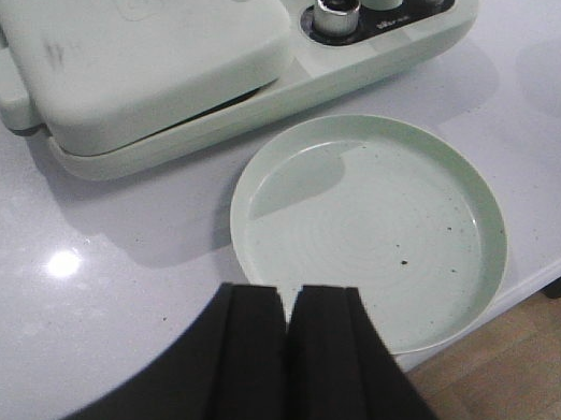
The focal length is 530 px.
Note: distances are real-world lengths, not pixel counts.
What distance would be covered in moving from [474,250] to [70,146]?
0.269 m

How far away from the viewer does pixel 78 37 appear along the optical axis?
321 mm

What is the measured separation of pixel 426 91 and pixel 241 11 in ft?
0.619

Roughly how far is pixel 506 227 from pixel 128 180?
0.874 feet

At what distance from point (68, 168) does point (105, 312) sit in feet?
0.305

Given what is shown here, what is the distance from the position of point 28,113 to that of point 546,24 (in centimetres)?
45.3

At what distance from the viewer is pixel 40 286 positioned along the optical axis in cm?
34.0

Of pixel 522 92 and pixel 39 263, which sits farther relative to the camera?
pixel 522 92

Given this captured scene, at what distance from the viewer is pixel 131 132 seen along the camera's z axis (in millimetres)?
320

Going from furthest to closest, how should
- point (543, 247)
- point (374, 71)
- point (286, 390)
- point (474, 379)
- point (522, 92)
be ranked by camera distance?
point (474, 379) > point (522, 92) > point (374, 71) > point (543, 247) > point (286, 390)

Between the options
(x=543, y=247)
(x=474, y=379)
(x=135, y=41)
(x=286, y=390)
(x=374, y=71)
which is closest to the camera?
(x=286, y=390)

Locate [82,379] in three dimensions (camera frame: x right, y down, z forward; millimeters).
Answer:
(-115, 98, 311)

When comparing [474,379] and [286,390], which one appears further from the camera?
[474,379]

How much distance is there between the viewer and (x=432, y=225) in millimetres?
370

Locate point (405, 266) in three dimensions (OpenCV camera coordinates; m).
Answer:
(0.084, 0.038, 0.352)

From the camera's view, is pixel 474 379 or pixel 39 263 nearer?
pixel 39 263

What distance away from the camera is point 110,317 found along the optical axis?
331 millimetres

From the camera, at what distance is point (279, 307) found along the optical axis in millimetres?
105

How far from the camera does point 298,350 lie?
91 millimetres

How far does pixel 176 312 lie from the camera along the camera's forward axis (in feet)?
1.098

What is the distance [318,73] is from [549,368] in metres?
1.001

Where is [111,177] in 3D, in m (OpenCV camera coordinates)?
(-0.110, -0.021, 0.345)

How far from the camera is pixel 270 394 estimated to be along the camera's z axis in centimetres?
8.0
